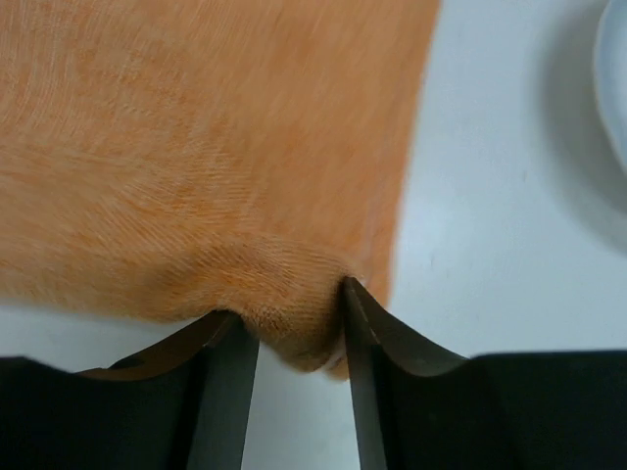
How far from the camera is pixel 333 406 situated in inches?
7.62

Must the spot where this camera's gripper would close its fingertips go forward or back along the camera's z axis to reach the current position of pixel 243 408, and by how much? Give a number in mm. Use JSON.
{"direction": "back", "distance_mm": 39}

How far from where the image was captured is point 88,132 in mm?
161

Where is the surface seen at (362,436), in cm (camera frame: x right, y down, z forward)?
(1.1, 4.6, 9.0)

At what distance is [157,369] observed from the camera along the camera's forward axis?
0.068m

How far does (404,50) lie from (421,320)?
14.2 cm

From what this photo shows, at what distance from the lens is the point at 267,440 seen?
0.187 metres

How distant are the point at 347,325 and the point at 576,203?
0.591ft

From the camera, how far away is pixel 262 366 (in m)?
0.189

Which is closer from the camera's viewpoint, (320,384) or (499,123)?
(320,384)

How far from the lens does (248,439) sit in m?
0.185

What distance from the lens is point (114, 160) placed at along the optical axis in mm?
159

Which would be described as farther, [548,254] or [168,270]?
[548,254]

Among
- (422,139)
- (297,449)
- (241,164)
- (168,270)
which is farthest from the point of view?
(422,139)

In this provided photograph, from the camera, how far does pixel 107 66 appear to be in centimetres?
17.0

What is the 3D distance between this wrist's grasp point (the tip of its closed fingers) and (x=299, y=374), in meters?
0.065

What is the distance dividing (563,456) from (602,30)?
0.271 meters

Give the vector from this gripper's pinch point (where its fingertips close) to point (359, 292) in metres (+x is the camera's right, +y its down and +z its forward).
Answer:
(0.019, -0.002, -0.023)

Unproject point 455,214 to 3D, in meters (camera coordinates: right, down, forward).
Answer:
(0.077, -0.013, 0.213)

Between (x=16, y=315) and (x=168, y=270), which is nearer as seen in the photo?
(x=168, y=270)

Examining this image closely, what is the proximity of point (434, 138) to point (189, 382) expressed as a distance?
192 mm

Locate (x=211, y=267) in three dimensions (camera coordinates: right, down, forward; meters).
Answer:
(-0.038, 0.011, 0.142)

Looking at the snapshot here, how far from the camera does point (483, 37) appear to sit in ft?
0.745

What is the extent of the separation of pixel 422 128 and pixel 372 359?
0.172m

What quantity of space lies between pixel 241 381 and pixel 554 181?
212 millimetres

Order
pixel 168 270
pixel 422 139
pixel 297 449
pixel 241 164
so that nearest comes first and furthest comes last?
pixel 168 270, pixel 241 164, pixel 297 449, pixel 422 139

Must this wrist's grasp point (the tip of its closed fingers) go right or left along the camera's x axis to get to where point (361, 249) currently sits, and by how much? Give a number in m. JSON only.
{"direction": "right", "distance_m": 0.027}
